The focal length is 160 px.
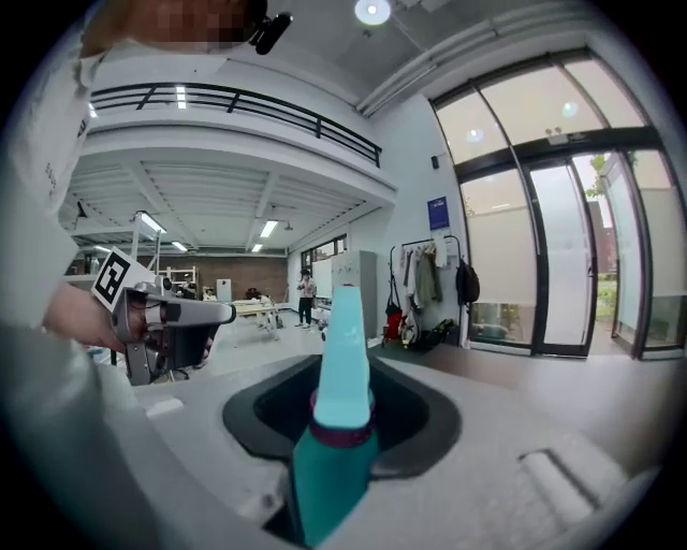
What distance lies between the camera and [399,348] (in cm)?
210.8

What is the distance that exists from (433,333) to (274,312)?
3.563 meters

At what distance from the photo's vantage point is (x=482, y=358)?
1.411 ft

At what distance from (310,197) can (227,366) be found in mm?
3270

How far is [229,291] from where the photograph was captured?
16.424ft

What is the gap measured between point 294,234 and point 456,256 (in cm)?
438.7

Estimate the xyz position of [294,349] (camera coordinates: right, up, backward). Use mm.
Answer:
(-1025, -1451, -3002)

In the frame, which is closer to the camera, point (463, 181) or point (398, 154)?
point (463, 181)

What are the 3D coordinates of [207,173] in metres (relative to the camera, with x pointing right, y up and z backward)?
(-1.909, 1.427, -1.609)

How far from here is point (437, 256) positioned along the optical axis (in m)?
1.813

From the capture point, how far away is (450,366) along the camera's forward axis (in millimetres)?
419

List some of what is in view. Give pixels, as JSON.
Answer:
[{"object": "dark purple band", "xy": [342, 436]}]

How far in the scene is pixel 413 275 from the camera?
6.167ft

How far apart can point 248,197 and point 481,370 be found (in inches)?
134.03

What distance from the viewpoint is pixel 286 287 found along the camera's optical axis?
6070mm

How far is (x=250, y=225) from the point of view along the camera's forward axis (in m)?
3.650

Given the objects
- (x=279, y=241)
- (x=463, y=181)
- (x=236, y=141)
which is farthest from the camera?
(x=279, y=241)

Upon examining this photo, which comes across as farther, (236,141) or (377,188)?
(377,188)
